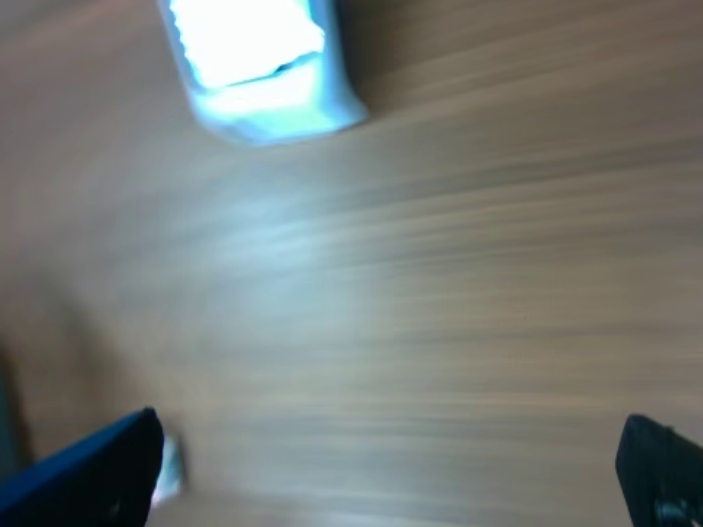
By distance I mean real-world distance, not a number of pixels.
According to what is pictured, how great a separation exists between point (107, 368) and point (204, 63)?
1.017 ft

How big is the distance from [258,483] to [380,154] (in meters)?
0.289

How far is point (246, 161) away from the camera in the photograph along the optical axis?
392mm

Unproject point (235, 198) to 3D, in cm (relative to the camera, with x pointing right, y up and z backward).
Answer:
(-9.4, 5.4, -39.9)

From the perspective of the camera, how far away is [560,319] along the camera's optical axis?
0.980 ft

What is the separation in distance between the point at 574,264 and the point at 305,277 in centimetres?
19.7

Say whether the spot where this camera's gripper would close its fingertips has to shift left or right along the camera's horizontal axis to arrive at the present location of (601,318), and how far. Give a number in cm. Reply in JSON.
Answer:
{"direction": "right", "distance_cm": 15.1}

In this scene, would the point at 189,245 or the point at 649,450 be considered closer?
the point at 649,450

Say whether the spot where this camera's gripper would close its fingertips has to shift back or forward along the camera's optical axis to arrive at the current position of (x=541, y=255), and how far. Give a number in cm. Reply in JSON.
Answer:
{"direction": "forward", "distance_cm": 20.7}

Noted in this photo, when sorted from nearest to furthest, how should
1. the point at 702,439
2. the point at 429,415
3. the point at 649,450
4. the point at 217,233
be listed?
the point at 649,450
the point at 702,439
the point at 429,415
the point at 217,233

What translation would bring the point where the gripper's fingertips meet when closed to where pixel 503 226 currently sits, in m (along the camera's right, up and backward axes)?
(0.094, 0.059, -0.216)

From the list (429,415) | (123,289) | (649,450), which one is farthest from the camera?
(123,289)

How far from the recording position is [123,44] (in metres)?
0.436

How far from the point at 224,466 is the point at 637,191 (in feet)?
1.270

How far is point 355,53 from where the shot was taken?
1.135 ft

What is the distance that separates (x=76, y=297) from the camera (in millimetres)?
484

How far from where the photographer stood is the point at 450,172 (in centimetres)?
32.3

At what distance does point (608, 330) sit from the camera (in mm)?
287

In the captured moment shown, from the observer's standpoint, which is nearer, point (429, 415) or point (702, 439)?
point (702, 439)

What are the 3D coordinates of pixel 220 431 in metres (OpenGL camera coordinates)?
(-0.112, -0.145, -0.420)

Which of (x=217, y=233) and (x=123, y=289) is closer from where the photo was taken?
(x=217, y=233)

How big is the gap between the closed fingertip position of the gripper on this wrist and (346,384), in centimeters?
27.8

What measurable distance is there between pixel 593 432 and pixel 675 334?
81mm

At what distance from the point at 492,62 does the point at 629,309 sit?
18.2 centimetres

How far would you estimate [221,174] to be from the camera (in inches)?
15.83

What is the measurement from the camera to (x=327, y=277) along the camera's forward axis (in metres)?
0.368

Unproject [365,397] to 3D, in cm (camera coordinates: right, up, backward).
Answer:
(1.1, -10.1, -36.0)
